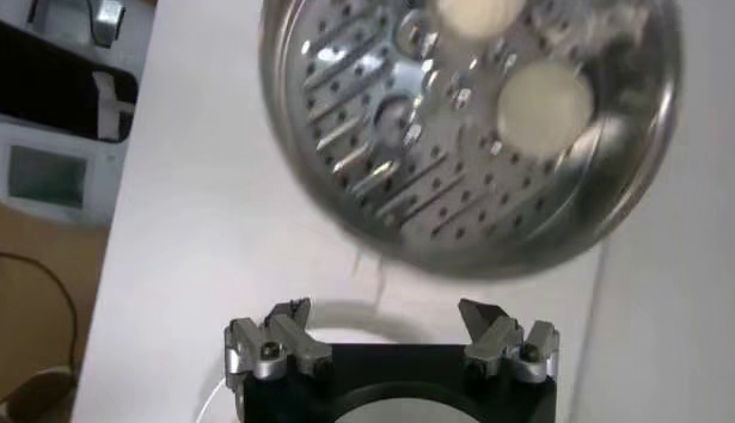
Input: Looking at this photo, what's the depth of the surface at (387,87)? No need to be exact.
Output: roughly 33 cm
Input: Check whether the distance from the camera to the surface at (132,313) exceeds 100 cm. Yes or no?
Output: no
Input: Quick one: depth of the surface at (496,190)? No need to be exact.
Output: roughly 34 cm
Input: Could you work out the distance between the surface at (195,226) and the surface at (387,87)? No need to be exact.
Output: roughly 28 cm
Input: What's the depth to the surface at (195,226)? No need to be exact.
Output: roughly 45 cm
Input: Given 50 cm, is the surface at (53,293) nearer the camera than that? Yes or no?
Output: no
